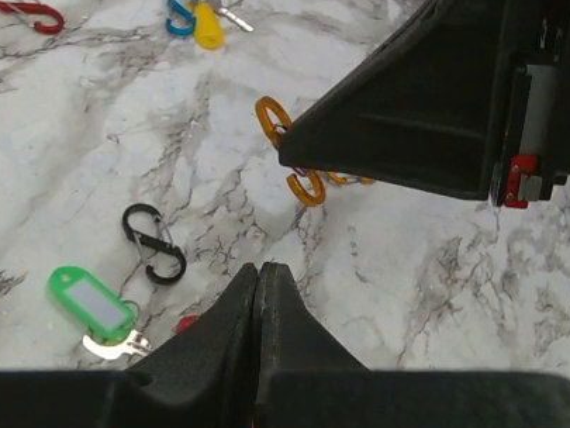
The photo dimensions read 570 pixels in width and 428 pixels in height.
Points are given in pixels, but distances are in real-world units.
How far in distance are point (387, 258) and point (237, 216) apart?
111 millimetres

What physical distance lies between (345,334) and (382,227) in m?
0.094

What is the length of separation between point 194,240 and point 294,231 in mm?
69

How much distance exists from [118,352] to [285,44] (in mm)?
295

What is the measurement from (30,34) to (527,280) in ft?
1.312

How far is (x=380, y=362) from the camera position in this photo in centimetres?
33.2

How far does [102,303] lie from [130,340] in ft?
0.074

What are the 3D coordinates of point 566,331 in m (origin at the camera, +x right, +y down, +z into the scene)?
(0.218, 0.091, 0.424)

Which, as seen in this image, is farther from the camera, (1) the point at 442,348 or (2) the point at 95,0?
(2) the point at 95,0

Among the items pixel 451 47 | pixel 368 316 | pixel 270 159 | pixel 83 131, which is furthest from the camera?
pixel 270 159

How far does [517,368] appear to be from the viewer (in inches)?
15.02

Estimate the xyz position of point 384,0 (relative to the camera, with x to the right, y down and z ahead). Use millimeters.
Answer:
(106, -226, 579)

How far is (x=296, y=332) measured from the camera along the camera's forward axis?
0.094 meters

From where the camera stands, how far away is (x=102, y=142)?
0.327 m

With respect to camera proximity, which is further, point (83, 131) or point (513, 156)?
point (83, 131)

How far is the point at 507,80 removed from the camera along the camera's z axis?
0.170 m

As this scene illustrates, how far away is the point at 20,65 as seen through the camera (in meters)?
0.330

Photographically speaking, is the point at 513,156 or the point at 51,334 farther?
the point at 51,334

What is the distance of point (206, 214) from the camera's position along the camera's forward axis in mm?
333

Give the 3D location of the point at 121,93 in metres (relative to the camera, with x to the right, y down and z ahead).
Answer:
(-0.105, -0.077, 0.353)

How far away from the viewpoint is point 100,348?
26.4 cm

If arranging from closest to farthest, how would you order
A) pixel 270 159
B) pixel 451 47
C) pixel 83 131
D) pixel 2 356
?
pixel 451 47, pixel 2 356, pixel 83 131, pixel 270 159

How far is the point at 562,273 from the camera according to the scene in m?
0.460
